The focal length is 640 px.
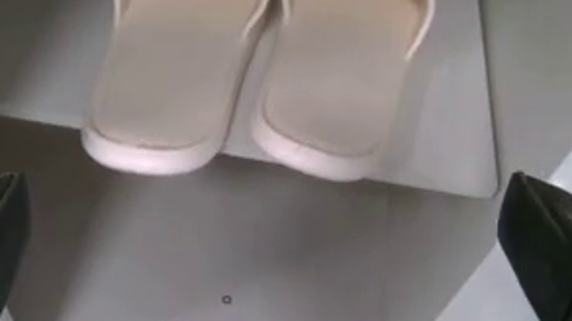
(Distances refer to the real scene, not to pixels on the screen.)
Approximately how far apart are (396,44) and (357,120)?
0.180 ft

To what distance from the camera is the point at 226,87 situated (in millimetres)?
325

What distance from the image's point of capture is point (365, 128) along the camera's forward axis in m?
0.311

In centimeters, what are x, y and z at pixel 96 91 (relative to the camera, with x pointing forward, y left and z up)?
(32.1, 9.6, 3.5)

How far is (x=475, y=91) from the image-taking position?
1.156ft

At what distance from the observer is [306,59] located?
12.92 inches

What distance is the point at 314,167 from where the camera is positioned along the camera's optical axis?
0.998 feet

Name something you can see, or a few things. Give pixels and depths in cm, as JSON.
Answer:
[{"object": "shelf", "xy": [447, 149], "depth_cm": 33.0}]

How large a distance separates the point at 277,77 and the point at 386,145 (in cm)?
6.3

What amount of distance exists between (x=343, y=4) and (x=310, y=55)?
40mm

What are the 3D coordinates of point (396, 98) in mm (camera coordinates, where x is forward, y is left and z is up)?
(325, -53, 30)

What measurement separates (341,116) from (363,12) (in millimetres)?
68

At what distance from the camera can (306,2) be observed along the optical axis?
34.9cm

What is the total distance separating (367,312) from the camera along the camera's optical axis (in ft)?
1.591

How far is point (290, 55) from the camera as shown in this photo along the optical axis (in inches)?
12.94
